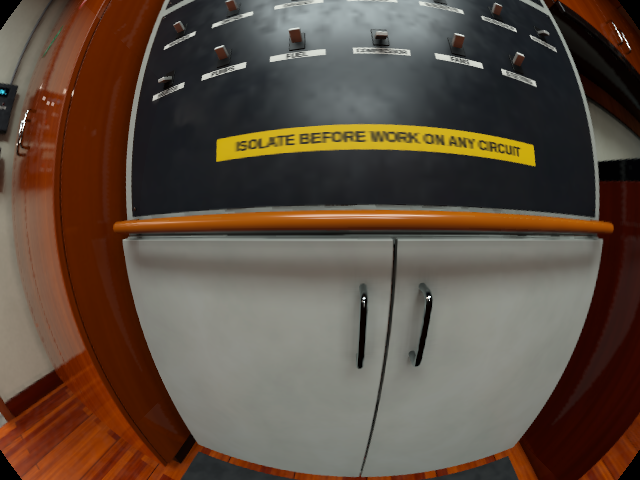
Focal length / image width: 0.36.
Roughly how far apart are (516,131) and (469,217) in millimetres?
206

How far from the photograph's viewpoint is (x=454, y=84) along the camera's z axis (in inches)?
9.47

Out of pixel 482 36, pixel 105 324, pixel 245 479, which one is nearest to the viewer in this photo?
pixel 482 36

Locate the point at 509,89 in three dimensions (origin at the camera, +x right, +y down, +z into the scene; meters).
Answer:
(0.304, -0.241, 0.223)

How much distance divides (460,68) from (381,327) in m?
0.405

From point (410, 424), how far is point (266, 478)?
490 millimetres

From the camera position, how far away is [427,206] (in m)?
0.281

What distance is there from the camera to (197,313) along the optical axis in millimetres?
338

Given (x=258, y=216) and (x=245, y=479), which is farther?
(x=245, y=479)

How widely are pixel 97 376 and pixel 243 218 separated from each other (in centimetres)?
49.6

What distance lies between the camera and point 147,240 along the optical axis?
0.332 meters

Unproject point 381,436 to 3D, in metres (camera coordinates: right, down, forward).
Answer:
(0.126, 0.401, 0.338)

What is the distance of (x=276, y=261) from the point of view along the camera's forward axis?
302 millimetres

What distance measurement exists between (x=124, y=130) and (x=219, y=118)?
299 mm

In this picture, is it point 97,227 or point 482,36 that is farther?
point 97,227

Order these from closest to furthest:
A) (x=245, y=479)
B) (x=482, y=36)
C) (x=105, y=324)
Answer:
(x=482, y=36)
(x=105, y=324)
(x=245, y=479)

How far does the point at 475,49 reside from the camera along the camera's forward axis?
8.63 inches

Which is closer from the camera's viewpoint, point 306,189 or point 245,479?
point 306,189

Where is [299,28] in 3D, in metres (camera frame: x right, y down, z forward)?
(-0.030, -0.307, 0.234)

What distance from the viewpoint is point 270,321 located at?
0.319 m

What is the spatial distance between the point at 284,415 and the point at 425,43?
691 millimetres

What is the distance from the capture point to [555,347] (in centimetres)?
25.9

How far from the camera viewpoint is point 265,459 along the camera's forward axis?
0.407m
